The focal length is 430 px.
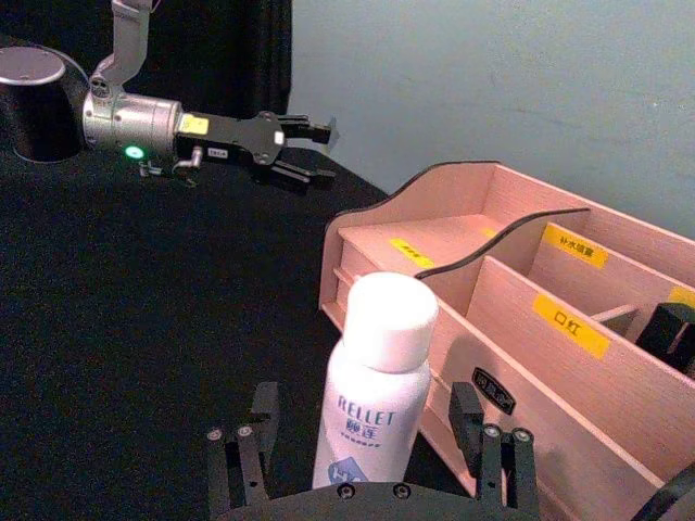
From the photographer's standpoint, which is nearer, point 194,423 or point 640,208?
point 194,423

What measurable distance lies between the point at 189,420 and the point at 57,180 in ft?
1.663

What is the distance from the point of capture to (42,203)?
1.755 ft

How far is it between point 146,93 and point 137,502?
2.779 feet

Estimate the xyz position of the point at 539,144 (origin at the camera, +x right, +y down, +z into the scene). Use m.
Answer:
(0.220, -0.132, 0.481)

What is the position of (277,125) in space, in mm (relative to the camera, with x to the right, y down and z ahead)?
(-67, -136, 426)

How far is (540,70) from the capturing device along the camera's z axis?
1.526 ft

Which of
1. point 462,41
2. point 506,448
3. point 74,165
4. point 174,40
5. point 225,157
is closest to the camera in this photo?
point 506,448

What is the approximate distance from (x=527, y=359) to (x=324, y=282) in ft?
0.595

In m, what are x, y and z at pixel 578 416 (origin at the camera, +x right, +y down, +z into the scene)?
(0.106, 0.070, 0.192)

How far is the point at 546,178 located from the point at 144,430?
18.05 inches

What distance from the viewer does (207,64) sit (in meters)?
0.905

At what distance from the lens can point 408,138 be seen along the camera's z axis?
0.673 m

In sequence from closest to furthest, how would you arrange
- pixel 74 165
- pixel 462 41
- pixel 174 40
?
pixel 462 41 → pixel 74 165 → pixel 174 40

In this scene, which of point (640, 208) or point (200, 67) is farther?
point (200, 67)

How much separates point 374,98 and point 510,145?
0.979 ft

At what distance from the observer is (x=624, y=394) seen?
0.739 ft

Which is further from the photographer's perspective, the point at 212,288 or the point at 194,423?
the point at 212,288

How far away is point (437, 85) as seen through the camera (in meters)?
0.601

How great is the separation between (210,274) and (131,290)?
0.242 feet

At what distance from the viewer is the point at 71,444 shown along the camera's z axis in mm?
249

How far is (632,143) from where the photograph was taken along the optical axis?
0.398 m

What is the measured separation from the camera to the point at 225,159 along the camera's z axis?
403mm
